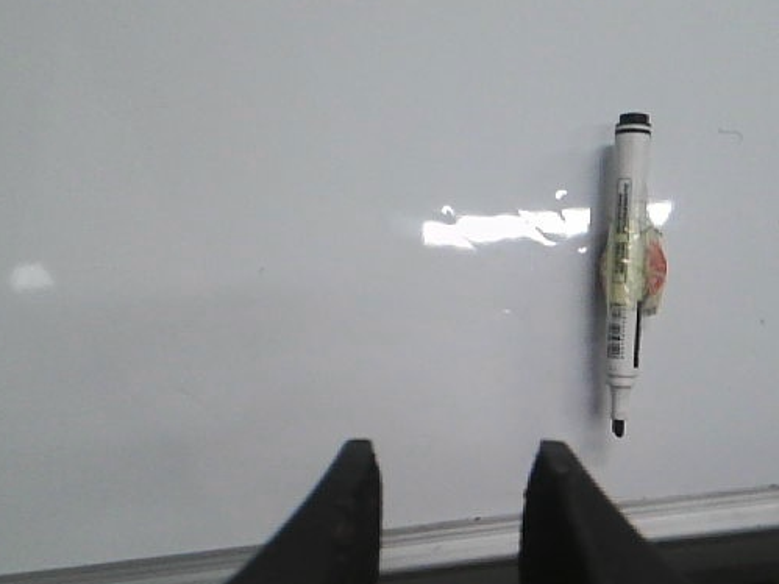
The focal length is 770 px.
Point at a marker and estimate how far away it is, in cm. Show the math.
Position in the image: (623, 269)
Edge pixels: (618, 436), (631, 113)
Apparent size = √((631 - 618)² + (436 - 113)²) = 323 px
True size ≈ 13.9 cm
Depth = focal length · true size / apparent size = 770 · 13.9 / 323 = 33.1 cm
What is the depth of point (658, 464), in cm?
35.4
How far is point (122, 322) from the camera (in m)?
0.336
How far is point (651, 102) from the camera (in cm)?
35.2
